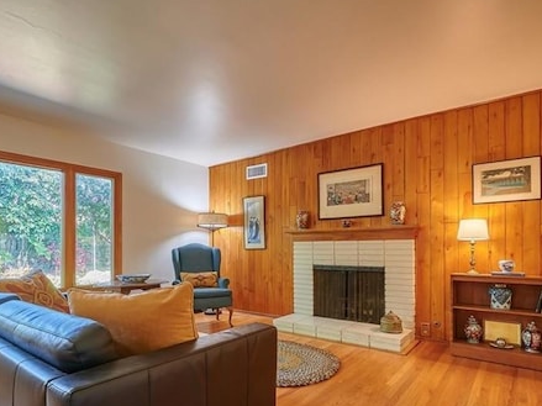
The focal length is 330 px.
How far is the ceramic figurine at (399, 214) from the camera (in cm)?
369.1
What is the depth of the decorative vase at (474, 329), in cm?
314.5
